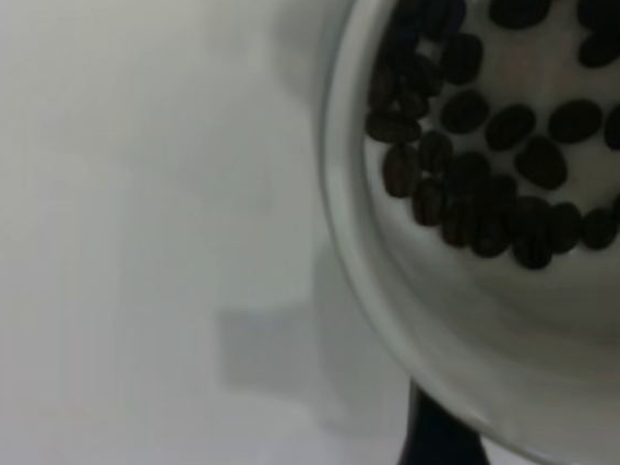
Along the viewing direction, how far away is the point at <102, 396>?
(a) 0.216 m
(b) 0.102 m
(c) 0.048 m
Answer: a
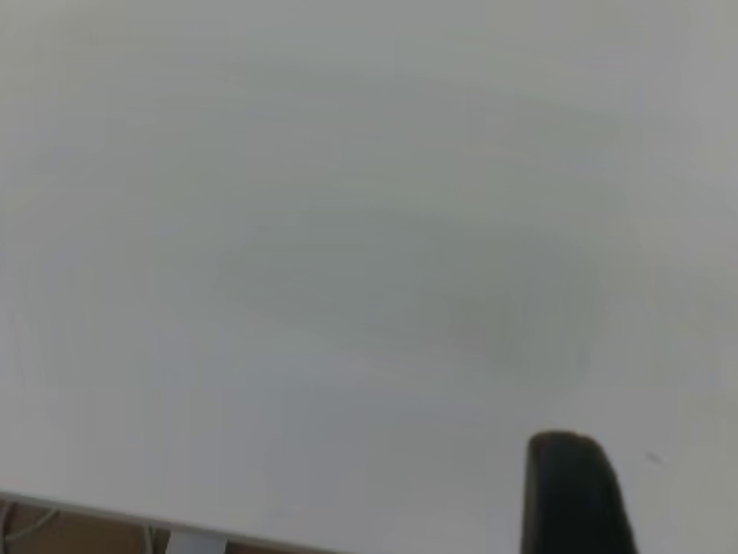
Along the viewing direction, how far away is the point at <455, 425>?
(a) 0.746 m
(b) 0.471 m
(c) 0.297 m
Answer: b
